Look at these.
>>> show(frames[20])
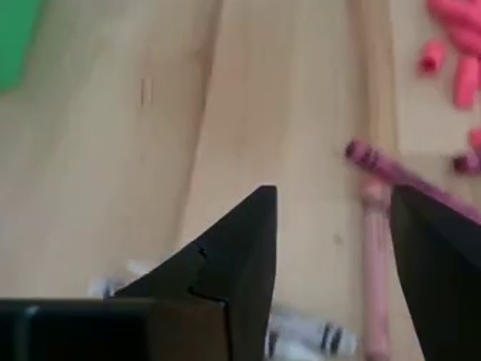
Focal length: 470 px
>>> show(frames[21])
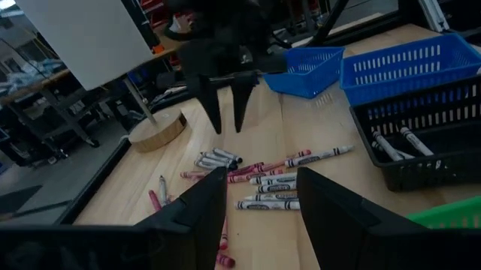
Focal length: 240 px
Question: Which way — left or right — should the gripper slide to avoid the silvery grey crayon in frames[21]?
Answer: Left

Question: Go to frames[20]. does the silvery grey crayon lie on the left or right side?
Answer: Right

